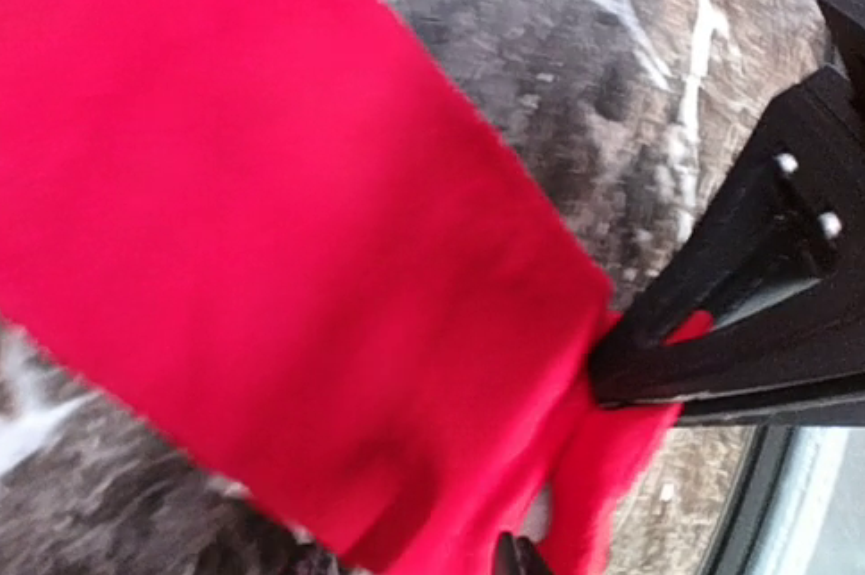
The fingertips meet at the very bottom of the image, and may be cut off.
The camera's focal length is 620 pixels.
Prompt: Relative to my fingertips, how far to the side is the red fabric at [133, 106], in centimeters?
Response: I'd say 4.3 centimeters to the left.

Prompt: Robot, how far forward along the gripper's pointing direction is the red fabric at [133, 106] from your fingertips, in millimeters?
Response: I'd say 25 millimeters.

